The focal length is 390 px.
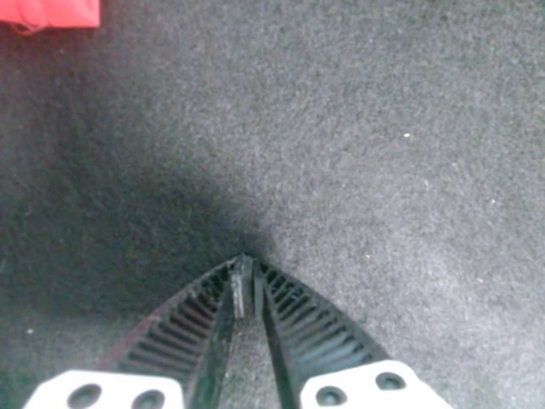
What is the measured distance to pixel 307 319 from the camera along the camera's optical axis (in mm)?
103

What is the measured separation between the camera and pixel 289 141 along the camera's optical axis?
13.5 cm

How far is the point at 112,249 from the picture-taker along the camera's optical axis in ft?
0.435

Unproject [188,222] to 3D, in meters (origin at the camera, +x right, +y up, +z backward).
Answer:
(-0.028, -0.008, -0.134)

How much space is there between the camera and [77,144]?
0.422 feet

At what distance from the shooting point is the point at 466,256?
14.2 cm

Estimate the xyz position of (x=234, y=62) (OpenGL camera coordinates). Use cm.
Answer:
(-1.2, 4.6, -13.1)

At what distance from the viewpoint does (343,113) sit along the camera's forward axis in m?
0.136

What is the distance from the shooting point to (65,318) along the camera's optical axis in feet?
0.439

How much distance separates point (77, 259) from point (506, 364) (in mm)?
161

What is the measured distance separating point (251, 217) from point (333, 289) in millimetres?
39

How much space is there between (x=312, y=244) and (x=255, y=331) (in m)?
0.037

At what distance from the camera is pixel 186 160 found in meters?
0.132

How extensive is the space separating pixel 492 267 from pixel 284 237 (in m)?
0.077

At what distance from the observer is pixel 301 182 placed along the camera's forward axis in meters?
0.136

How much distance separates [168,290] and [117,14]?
9.3 centimetres

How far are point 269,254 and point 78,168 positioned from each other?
0.071 metres

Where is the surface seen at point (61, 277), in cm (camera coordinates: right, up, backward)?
(-7.0, -2.7, -13.2)
